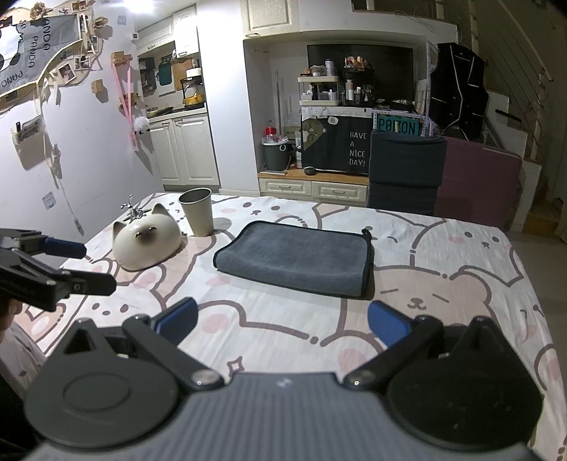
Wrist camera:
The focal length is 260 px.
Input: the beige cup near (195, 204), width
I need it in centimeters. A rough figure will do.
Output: 7 centimeters.
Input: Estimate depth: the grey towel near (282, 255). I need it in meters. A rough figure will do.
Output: 0.54 meters.
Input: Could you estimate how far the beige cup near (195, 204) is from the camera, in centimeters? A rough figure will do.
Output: 58 centimeters.
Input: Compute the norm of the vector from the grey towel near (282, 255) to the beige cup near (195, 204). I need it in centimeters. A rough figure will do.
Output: 23 centimeters.
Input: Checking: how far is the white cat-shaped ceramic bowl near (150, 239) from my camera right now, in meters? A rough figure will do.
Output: 0.53 meters.
